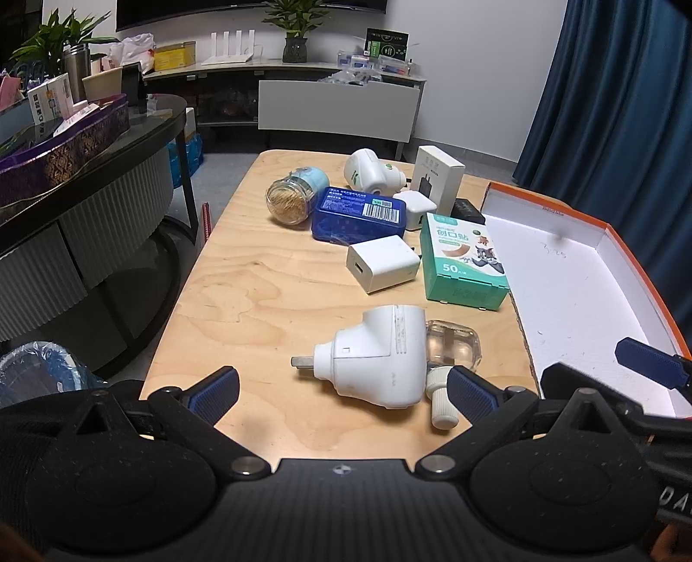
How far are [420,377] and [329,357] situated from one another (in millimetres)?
50

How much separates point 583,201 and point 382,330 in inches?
53.36

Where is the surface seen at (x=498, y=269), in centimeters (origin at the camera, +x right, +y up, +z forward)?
(13.2, 2.3, 25.6)

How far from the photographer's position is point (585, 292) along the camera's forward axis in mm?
301

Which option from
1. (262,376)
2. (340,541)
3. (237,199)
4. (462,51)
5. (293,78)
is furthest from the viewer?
(462,51)

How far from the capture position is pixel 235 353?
204 millimetres

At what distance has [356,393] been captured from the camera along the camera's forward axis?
172 mm

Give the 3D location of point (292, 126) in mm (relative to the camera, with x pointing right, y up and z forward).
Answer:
(-191, 623, 1057)

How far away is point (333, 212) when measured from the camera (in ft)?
0.922

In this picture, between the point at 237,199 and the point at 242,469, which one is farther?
the point at 237,199

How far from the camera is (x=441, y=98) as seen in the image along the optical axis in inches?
52.86

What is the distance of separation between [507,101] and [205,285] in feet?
5.678

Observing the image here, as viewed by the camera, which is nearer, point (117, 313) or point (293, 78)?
point (117, 313)

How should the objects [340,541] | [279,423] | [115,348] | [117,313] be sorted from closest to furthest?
1. [340,541]
2. [279,423]
3. [117,313]
4. [115,348]

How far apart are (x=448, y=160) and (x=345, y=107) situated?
0.885 m

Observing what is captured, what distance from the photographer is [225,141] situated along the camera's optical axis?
4.489 feet

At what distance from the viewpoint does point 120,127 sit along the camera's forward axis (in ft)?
1.092

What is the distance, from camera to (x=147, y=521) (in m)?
0.037

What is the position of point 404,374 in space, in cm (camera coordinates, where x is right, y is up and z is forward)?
(3.1, -4.0, 16.2)

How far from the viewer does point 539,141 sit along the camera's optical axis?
1.227 metres

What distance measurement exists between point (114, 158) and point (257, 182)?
0.638ft

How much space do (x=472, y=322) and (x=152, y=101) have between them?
0.733m

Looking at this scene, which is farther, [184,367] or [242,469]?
[184,367]
